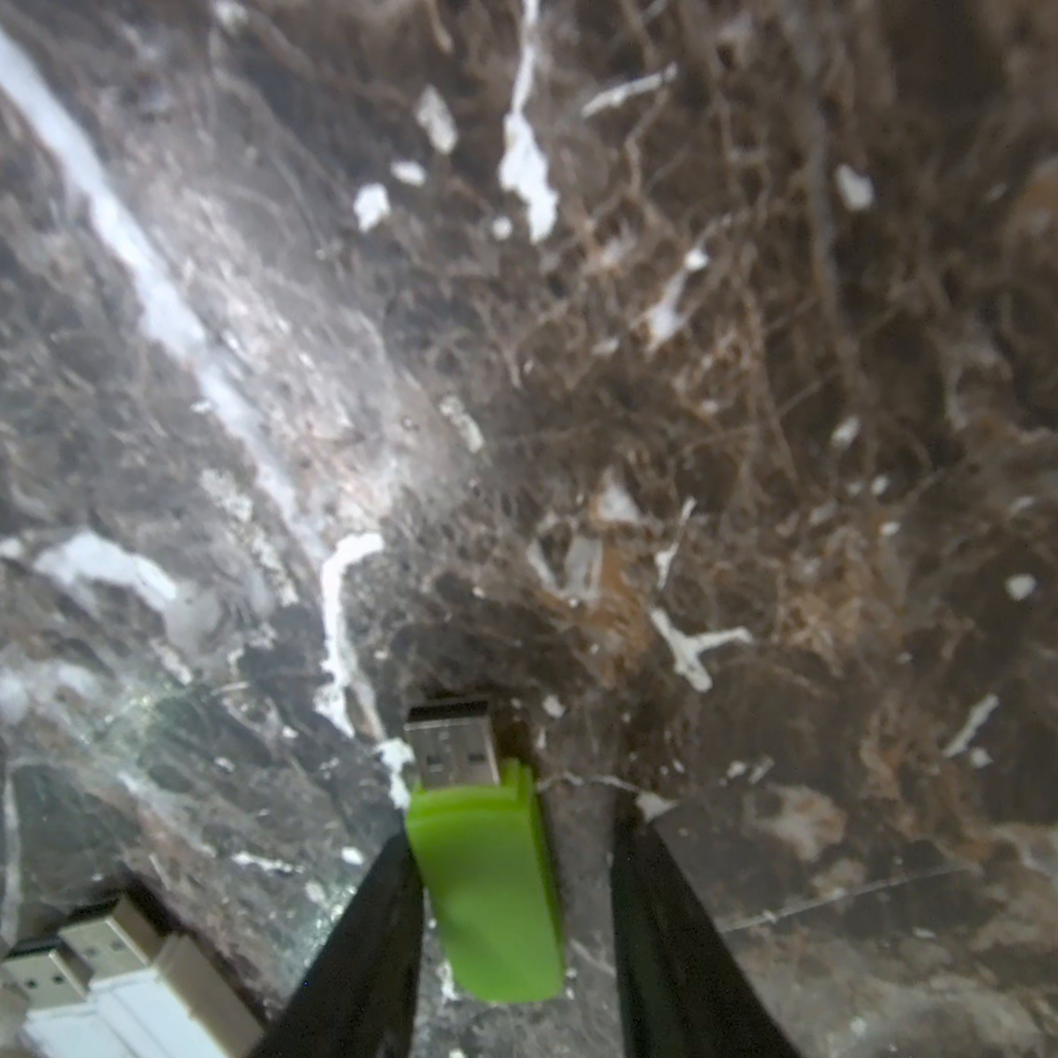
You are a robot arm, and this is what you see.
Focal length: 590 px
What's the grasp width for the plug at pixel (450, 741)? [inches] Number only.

0.5

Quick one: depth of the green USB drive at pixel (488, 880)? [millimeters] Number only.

86

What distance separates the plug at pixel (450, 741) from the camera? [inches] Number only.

3.2

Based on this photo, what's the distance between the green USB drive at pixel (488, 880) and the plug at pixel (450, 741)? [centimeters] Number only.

2.2

